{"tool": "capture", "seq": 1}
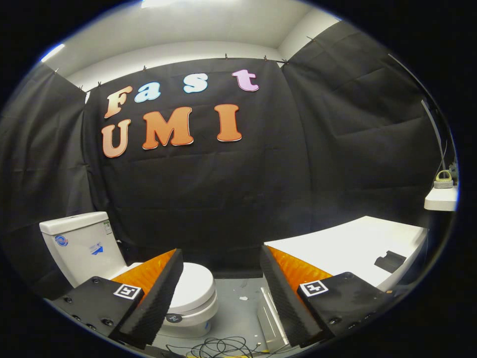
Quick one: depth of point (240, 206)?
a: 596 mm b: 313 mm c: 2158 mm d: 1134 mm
d

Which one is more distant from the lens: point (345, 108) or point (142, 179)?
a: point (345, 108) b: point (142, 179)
b

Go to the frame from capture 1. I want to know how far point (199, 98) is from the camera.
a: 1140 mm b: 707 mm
a

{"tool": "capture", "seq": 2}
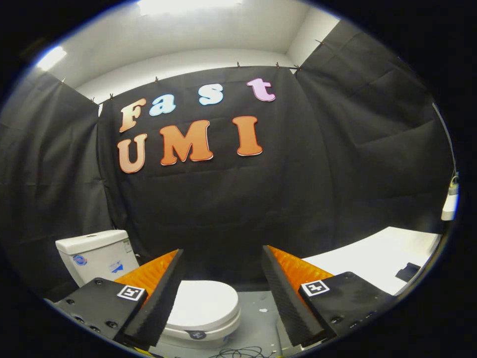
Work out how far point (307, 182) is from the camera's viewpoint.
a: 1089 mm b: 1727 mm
a

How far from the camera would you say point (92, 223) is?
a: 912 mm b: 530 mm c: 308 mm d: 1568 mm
a

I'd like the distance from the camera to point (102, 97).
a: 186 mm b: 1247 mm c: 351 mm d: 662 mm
b

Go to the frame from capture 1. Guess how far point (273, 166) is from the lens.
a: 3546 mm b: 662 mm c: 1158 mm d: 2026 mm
c

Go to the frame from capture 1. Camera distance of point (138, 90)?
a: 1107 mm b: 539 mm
a

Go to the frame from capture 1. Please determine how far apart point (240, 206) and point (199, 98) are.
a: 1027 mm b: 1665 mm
a

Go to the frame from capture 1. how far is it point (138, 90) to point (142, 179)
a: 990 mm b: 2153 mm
a

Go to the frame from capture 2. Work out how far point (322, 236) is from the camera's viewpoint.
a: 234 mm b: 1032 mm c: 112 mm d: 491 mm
b

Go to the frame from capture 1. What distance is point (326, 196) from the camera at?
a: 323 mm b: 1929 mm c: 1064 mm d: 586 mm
c

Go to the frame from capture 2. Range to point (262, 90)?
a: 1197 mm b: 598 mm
a

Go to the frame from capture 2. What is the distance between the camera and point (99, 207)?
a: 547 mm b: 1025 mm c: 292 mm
b

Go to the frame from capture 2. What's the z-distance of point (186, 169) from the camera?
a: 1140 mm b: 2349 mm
a

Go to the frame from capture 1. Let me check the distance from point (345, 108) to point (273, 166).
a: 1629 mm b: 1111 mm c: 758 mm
c

